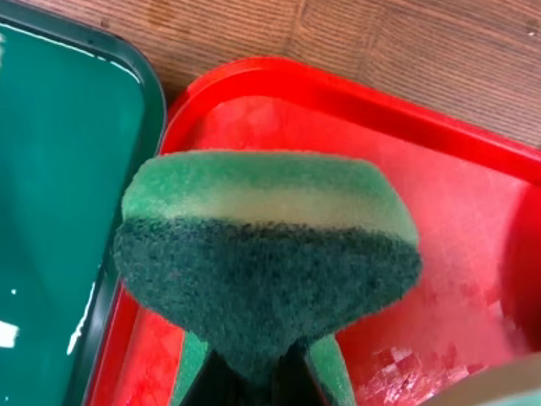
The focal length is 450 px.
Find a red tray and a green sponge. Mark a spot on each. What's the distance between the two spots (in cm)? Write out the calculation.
Red tray: pixel (505, 203), depth ~ 23.9 cm
Green sponge: pixel (267, 237), depth ~ 7.3 cm
Gap in the image plane ~ 13.0 cm
Depth gap = 23.9 - 7.3 = 16.6 cm
Total distance = sqrt(gap in the image plane**2 + depth gap**2) = sqrt(13.0**2 + 16.6**2) = 21.1 cm
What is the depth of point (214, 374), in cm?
7.5
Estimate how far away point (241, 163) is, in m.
0.08
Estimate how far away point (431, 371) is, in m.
0.26
